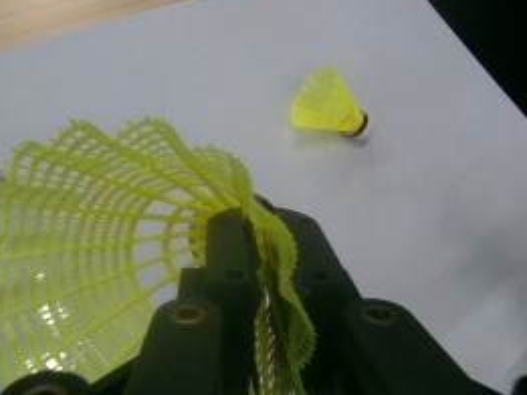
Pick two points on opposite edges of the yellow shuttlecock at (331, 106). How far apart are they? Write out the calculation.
Physical size ≈ 5.5 cm
Opposite edges: (327, 130), (337, 72)
Size in the image = sqrt((337 - 327)^2 + (130 - 72)^2) = 59 px
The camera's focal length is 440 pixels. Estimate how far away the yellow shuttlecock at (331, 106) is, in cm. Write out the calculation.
Depth = focal length * physical size / size in the image = 440 * 5.5 / 59 = 41.0 cm
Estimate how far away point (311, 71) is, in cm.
47.2
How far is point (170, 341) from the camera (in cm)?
6.7
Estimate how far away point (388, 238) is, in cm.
41.9
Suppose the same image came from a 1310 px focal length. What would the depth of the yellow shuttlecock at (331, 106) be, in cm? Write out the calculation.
Depth = focal length * physical size / size in the image = 1310 * 5.5 / 59 = 122.1 cm
